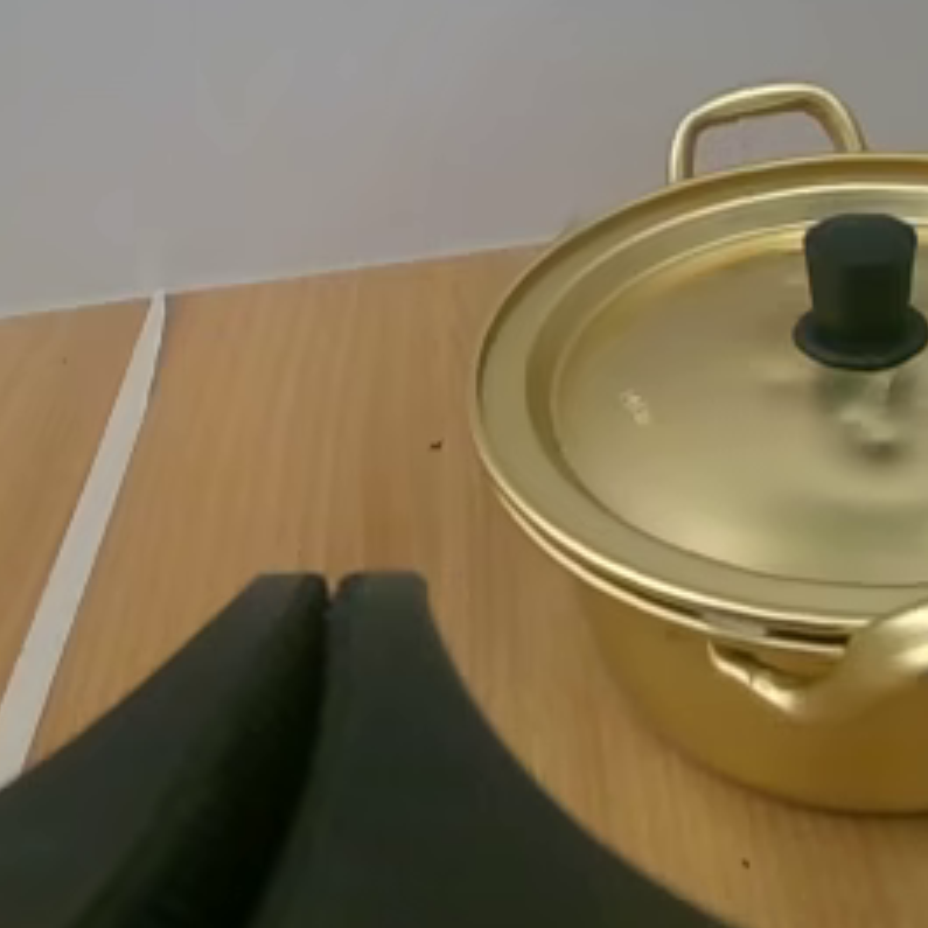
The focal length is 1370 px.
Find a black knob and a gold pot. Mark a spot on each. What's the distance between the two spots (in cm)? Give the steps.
Black knob: pixel (863, 323), depth ~ 28.1 cm
Gold pot: pixel (894, 446), depth ~ 26.3 cm
Difference across the image ~ 2.4 cm
Depth difference = 28.1 - 26.3 = 1.8 cm
Total distance = sqrt(difference across the image**2 + depth difference**2) = sqrt(2.4**2 + 1.8**2) = 3.0 cm
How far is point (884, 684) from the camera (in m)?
0.208
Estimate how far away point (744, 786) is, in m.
0.293
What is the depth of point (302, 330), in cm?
48.6
